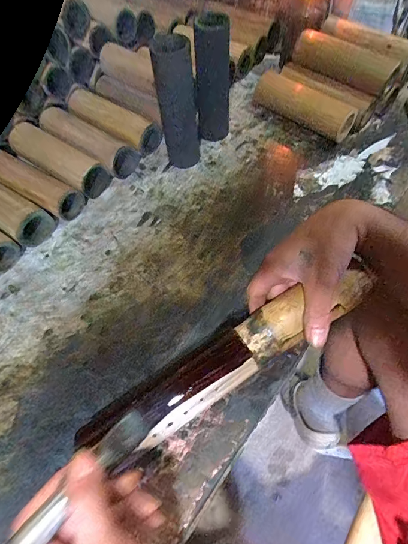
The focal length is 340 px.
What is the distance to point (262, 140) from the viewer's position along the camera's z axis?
0.582 metres

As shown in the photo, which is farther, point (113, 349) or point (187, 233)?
point (187, 233)

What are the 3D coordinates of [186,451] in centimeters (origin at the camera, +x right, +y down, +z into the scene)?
(-1.7, 18.0, 33.6)

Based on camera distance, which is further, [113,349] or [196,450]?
[113,349]

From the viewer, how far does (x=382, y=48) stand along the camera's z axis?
52.9 centimetres

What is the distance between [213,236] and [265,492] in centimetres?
62.8

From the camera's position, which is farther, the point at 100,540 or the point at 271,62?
the point at 271,62

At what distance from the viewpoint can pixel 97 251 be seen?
48.3 cm

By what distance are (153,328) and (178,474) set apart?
0.159 meters

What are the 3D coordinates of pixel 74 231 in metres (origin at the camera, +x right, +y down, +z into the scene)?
(-0.192, -0.060, 0.503)

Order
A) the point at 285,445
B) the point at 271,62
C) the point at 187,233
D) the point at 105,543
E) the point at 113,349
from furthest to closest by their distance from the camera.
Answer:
the point at 285,445 > the point at 271,62 > the point at 187,233 > the point at 113,349 > the point at 105,543

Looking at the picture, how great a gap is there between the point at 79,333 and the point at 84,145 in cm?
30.5

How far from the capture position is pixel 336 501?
0.737 meters

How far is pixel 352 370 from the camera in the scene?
497 mm

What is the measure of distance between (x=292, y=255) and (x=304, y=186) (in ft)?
0.815

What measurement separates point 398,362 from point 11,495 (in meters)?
0.416

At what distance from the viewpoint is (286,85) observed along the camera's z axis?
58.2 centimetres

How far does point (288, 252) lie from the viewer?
31.8 centimetres

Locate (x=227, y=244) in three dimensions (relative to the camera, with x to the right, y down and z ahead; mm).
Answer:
(33, -39, 474)

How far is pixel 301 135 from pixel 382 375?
1.339 feet

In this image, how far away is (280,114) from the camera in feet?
1.972

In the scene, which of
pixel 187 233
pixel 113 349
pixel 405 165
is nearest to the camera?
pixel 113 349

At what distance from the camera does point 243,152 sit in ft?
1.881
